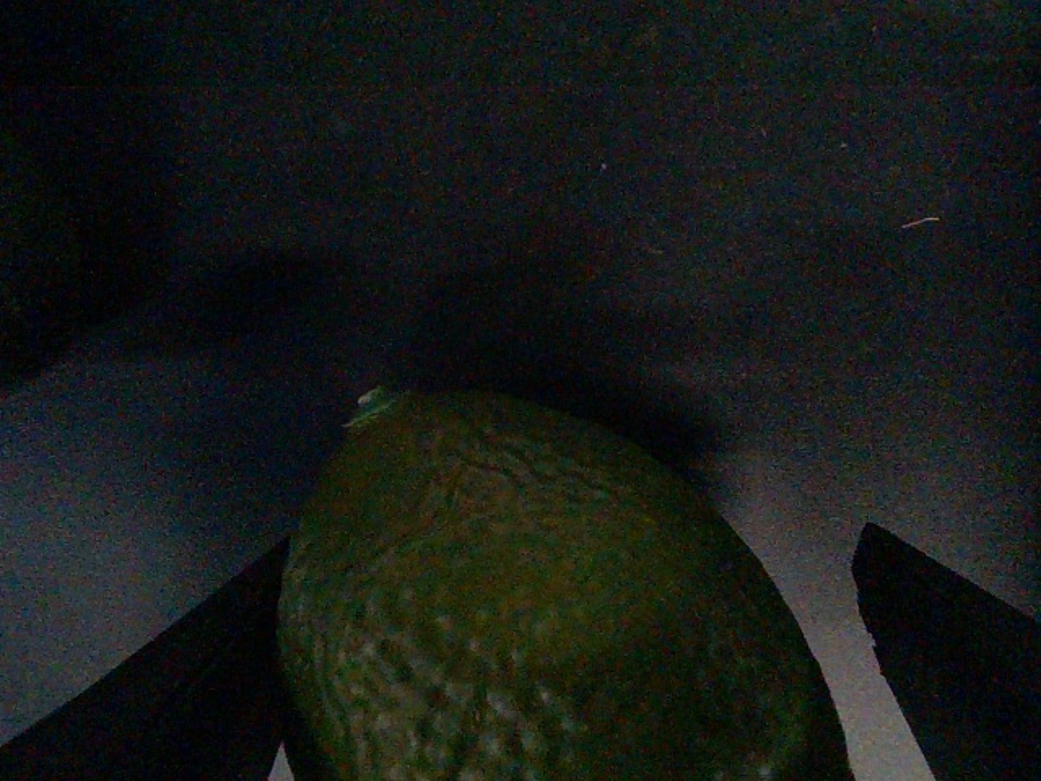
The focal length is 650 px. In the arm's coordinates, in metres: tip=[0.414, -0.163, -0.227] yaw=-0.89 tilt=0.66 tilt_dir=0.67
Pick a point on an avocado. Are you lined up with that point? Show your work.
Avocado: at (537, 653)
Going straight down, the gripper lands at: (571, 543)
Error right in the picture ~ -0.006 m
Error up in the picture ~ -0.008 m
Picture right, in the arm's axes = (cos(yaw), sin(yaw)) = (cos(-0.89), sin(-0.89)) = (0.629, -0.777)
Picture up, in the arm's axes = (-sin(yaw), cos(yaw)) = (0.777, 0.629)
Move = error right * picture right + error up * picture up = -0.006 * (0.629, -0.777) + (-0.008) * (0.777, 0.629) = (-0.010, 0.000) m
Goal = tip + move = (0.414, -0.163) + (-0.010, 0.000) = (0.404, -0.163) m
Distance to move = sqrt((-0.010)**2 + 0.000**2) = 0.010 m
Lined up (within 0.02 m)? 0.010 < 0.02, so yes
